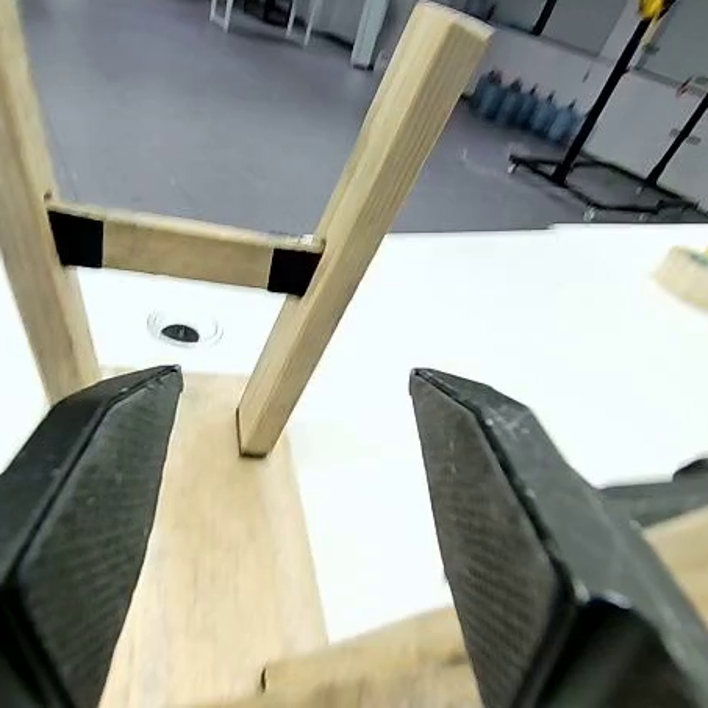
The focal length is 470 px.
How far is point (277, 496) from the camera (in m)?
0.274
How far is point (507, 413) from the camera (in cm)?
7.1
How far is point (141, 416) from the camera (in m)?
0.082
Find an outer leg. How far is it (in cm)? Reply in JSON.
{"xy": [443, 42], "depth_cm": 15.1}
